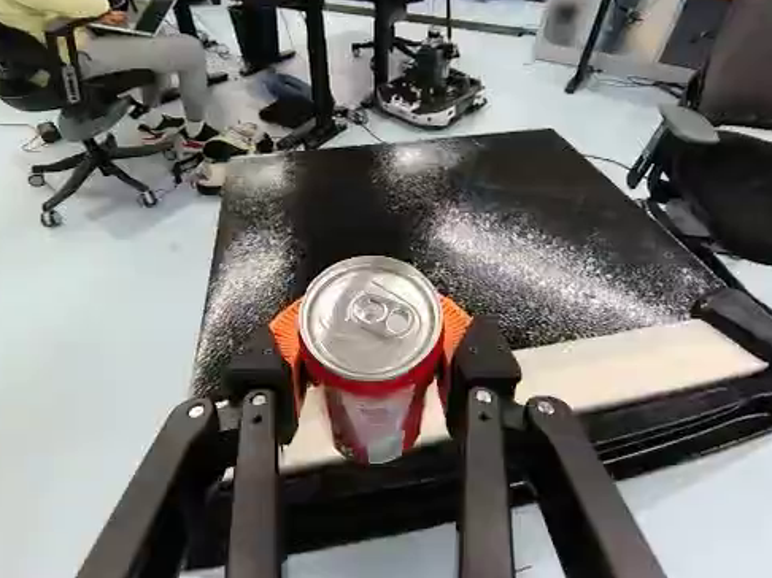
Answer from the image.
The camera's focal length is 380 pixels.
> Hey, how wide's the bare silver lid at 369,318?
5.7 centimetres
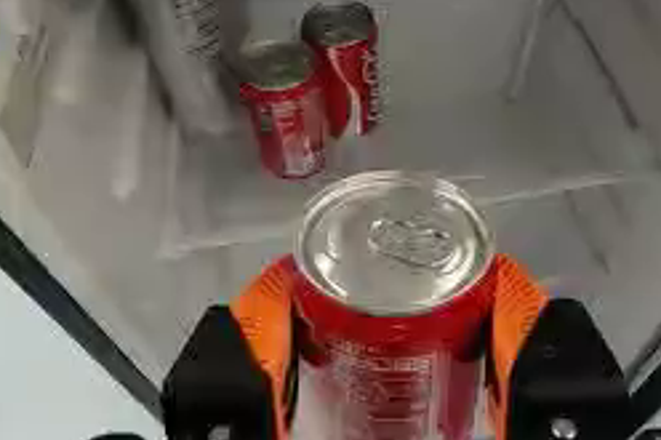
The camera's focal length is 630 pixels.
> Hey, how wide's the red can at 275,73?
5.0 centimetres
